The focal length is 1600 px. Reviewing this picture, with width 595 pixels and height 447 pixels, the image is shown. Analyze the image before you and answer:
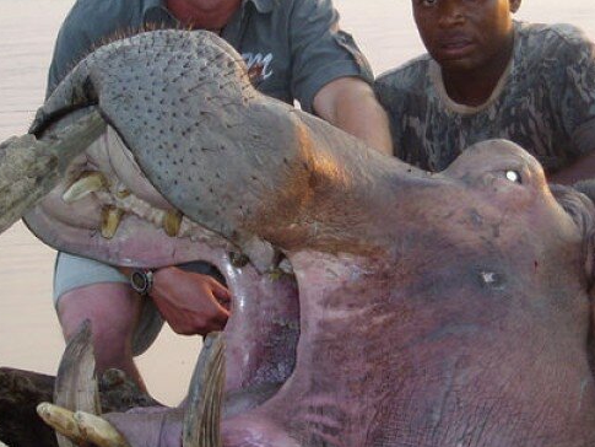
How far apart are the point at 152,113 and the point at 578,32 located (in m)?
2.93

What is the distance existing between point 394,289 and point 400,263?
54 mm

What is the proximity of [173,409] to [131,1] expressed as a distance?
282 cm

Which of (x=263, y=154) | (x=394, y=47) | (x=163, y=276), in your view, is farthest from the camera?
(x=394, y=47)

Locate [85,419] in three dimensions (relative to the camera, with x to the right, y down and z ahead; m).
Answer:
(-0.42, 0.39, 3.19)

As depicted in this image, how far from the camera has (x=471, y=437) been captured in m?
3.21

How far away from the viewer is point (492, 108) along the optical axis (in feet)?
18.7

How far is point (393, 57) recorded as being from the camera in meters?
16.0

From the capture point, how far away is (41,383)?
4576 millimetres

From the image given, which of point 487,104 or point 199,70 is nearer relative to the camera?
point 199,70

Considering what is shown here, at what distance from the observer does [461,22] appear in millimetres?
5601

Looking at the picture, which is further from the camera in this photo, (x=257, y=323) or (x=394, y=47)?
(x=394, y=47)

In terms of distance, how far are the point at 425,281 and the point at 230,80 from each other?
562mm

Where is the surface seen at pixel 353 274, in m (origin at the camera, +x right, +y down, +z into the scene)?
(0.11, 0.10, 3.18)

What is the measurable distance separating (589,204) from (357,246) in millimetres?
653

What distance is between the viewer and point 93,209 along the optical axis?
3.67m

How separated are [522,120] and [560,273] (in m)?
2.36

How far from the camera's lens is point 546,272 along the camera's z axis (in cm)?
332

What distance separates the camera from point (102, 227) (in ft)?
12.1

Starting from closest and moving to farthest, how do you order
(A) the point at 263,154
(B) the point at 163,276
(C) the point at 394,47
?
(A) the point at 263,154 < (B) the point at 163,276 < (C) the point at 394,47

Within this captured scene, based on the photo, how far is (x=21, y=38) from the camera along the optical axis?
2146 cm

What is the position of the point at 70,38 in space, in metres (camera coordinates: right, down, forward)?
(-0.80, -0.65, 5.70)

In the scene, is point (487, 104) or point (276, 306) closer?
point (276, 306)
